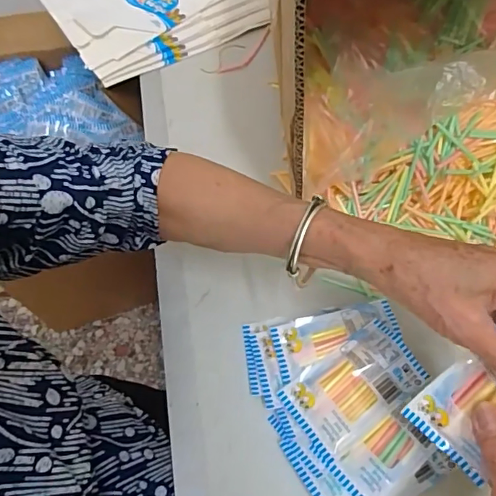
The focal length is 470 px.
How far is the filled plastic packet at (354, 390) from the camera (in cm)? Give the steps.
Endpoints: (309, 436), (413, 359)
Real size ≈ 10.1 cm
Size in pixels = √((413 - 309)² + (436 - 359)²) = 129 px
Depth = focal length × real size / size in pixels = 470 × 10.1 / 129 = 36.8 cm
